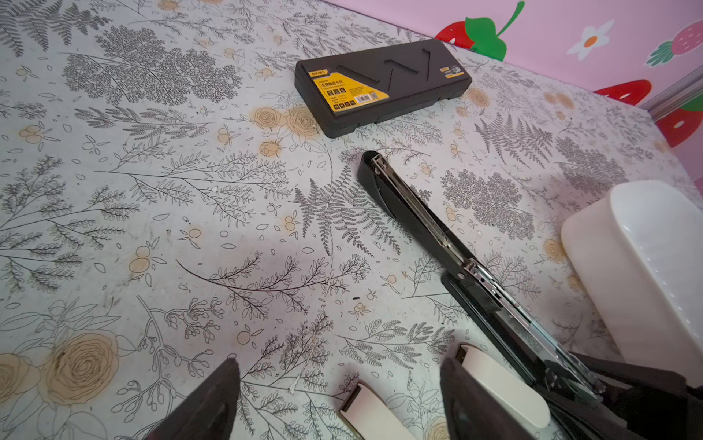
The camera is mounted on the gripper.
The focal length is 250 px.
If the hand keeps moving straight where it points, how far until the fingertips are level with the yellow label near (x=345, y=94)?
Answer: 0.250 m.
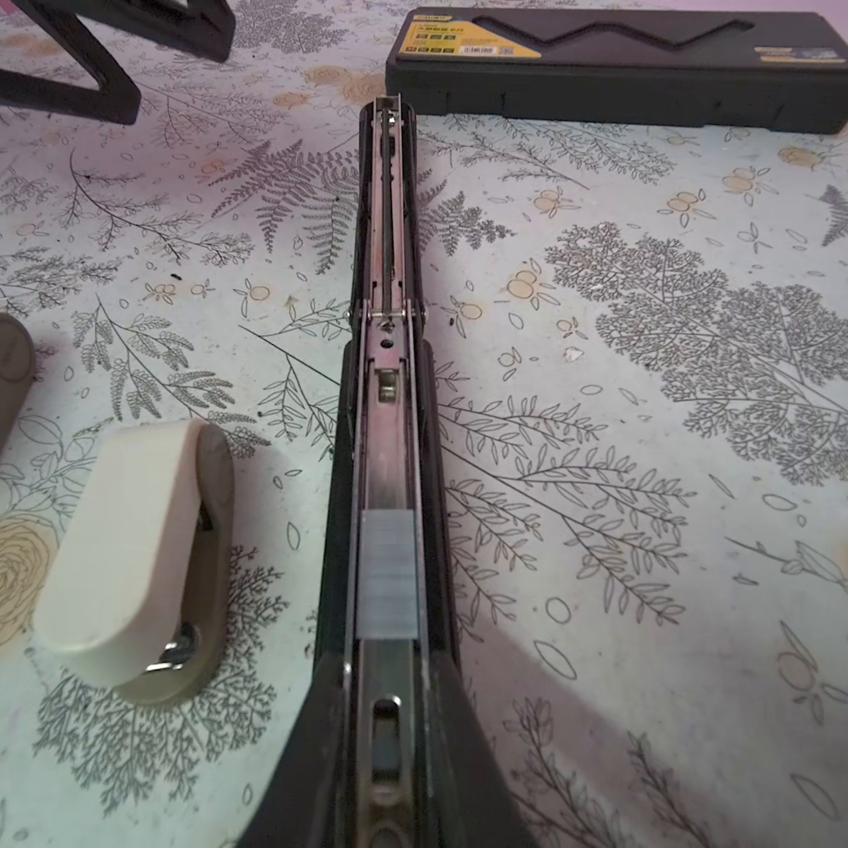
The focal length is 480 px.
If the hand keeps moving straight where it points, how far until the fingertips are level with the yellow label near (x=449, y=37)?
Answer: 0.284 m.
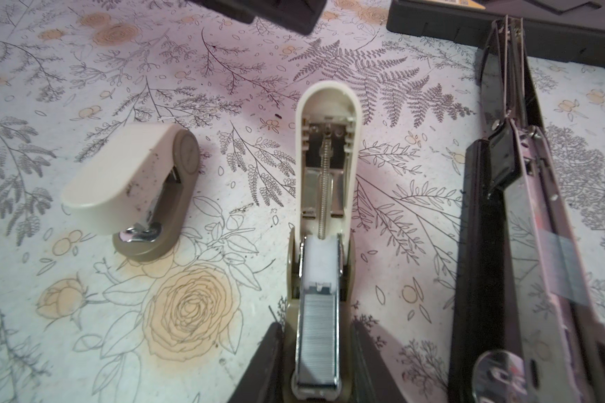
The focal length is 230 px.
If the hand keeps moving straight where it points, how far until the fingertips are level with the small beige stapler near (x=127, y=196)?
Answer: 0.021 m.
